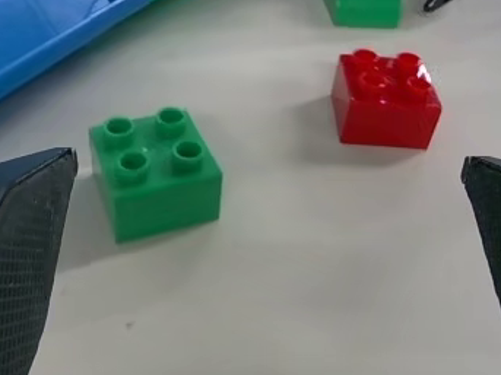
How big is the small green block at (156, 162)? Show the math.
Actual size ≈ 3.5 cm
Edge pixels: (145, 117), (174, 230)
Apparent size = √((174 − 145)² + (230 − 117)²) = 117 px
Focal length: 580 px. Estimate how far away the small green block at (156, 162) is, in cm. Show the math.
Distance from the camera = focal length × actual size / apparent size = 580 × 3.5 / 117 = 17.4 cm
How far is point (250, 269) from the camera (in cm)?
15.9
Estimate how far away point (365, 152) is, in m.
0.200
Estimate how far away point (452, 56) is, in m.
0.253
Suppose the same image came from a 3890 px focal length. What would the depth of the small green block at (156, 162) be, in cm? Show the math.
Distance from the camera = focal length × actual size / apparent size = 3890 × 3.5 / 117 = 116.4 cm
